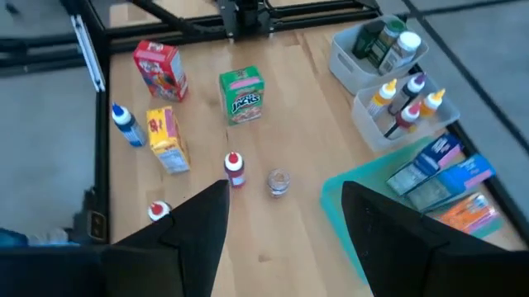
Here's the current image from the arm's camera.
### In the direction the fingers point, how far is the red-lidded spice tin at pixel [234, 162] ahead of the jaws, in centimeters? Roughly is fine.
~30 centimeters.

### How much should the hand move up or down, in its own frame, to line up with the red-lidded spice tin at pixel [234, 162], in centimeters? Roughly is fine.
Down 12 centimeters.

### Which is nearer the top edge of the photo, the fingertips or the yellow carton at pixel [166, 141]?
The yellow carton at pixel [166, 141].

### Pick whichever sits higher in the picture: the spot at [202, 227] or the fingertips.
The fingertips.

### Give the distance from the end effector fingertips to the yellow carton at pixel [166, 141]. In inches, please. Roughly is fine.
~13 inches.

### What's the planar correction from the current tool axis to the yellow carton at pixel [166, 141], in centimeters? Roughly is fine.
Left 16 centimeters; down 8 centimeters.

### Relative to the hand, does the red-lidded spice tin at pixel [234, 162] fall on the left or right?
Left.

